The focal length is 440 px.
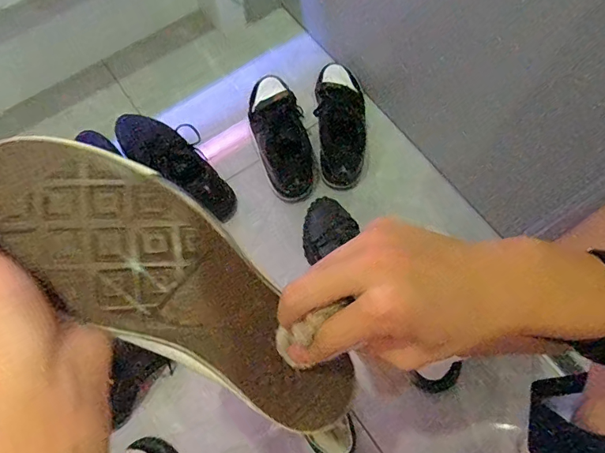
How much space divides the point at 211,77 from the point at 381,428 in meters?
0.838

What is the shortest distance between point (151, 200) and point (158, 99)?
0.844m

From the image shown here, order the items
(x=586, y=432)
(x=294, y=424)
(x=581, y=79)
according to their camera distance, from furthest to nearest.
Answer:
1. (x=581, y=79)
2. (x=586, y=432)
3. (x=294, y=424)

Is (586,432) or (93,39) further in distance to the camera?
(93,39)

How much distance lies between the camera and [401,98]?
2.907ft

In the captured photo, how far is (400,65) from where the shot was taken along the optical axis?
0.827 meters

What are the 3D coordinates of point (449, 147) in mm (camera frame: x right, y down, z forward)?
(286, -154, 854)

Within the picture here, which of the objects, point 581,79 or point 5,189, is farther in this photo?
point 581,79

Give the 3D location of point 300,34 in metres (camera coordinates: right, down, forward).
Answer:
(-0.005, -0.459, 1.049)

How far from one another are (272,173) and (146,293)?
621mm

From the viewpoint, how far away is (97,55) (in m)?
1.031

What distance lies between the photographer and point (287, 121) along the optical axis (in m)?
0.876

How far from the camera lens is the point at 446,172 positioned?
912mm

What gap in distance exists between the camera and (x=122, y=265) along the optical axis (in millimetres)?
272

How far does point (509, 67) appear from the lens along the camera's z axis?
0.595m

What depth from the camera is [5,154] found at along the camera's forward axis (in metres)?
0.267

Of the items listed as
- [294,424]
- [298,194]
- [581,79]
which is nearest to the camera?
[294,424]

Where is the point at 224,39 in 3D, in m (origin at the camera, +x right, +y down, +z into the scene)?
(-0.182, -0.439, 1.029)

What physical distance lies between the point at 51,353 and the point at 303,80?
2.903 ft

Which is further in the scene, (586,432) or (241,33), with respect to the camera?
(241,33)

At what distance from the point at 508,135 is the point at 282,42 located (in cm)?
59.6

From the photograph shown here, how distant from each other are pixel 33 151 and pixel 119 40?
888 millimetres

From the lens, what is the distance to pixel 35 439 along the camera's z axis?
0.211 m
